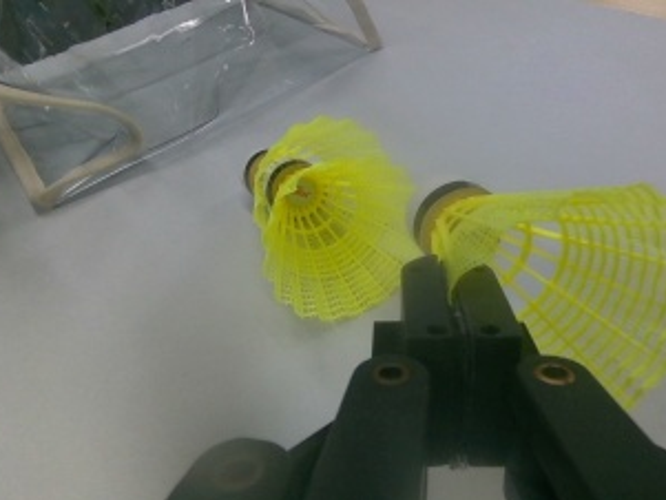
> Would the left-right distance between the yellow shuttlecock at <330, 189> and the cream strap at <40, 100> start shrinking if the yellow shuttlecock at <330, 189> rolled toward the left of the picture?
yes
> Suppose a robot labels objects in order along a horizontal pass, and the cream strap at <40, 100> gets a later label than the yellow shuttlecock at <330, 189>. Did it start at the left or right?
right
